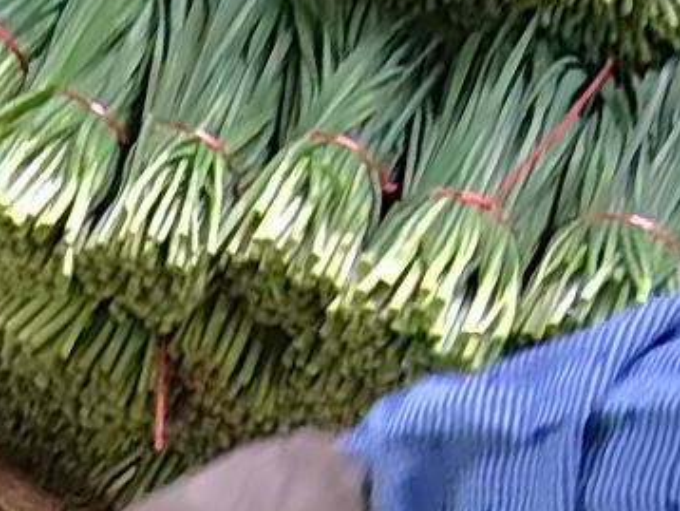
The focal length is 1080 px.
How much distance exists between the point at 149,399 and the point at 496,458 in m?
0.396

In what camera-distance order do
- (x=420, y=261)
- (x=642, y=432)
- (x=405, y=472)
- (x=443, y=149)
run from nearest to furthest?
(x=642, y=432) < (x=405, y=472) < (x=420, y=261) < (x=443, y=149)

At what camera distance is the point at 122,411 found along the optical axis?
679mm

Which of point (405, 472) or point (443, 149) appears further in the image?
point (443, 149)

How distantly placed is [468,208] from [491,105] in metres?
0.115

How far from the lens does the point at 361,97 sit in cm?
71.2

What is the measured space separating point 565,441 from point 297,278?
350 mm

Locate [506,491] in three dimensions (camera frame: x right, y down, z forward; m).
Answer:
(0.047, 0.066, 0.305)

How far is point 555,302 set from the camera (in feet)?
2.088

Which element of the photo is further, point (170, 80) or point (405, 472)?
point (170, 80)

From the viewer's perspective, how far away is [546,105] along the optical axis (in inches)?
29.01

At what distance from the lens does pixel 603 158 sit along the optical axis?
708 mm

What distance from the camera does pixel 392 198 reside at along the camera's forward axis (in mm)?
693

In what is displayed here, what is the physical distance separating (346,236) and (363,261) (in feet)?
0.083

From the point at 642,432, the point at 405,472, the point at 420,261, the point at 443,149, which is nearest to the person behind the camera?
the point at 642,432

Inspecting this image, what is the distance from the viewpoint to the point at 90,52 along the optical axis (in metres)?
0.730

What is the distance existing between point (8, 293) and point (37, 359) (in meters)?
0.048

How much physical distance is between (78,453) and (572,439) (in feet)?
1.772

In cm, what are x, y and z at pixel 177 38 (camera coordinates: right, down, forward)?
(-11.2, -14.8, 74.0)

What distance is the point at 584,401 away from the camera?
11.75 inches

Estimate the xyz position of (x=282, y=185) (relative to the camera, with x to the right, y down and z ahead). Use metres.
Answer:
(-0.034, -0.042, 0.640)

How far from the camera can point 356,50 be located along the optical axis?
76.0cm

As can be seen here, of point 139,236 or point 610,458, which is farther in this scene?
point 139,236
